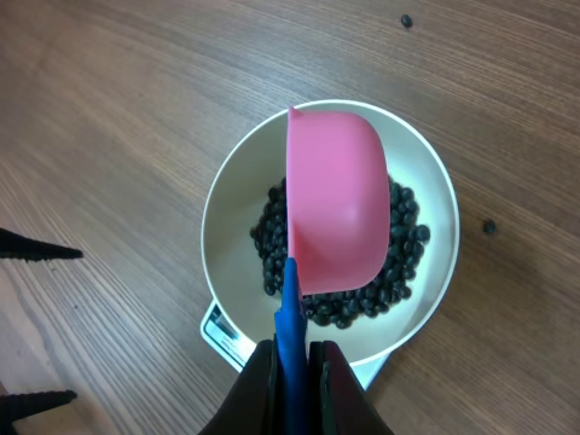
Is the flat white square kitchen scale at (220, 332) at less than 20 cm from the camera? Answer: No
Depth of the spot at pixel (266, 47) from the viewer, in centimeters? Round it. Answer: 41 cm
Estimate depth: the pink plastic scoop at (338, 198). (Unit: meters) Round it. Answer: 0.13 m
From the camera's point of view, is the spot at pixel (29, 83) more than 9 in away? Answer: Yes
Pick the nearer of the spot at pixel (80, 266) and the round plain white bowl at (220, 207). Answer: The round plain white bowl at (220, 207)
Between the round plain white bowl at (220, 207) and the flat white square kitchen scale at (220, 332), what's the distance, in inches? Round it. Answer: 5 in
